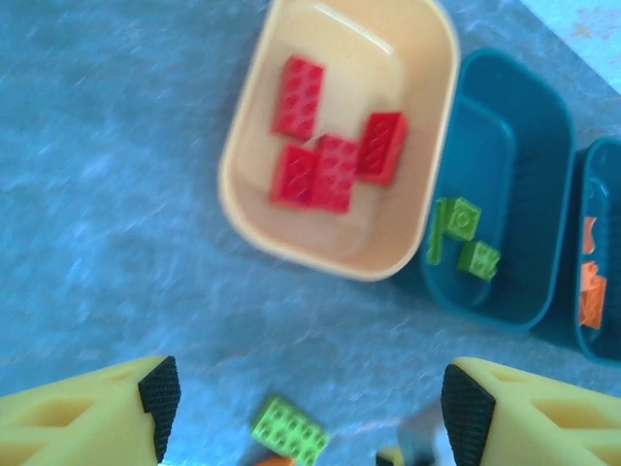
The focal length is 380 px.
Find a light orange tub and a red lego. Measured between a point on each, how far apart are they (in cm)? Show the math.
Light orange tub: pixel (389, 52), depth ≈ 36.5 cm
Red lego: pixel (303, 75), depth ≈ 31.1 cm
Offset in the image plane ≈ 9.4 cm
Depth offset = 36.5 − 31.1 = 5.4 cm
Distance = √(offset in the image plane² + depth offset²) = √(9.4² + 5.4²) = 10.8 cm
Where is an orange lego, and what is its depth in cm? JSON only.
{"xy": [592, 300], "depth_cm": 45.9}
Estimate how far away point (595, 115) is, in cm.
51.6
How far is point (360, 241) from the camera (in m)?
0.345
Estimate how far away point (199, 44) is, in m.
0.301
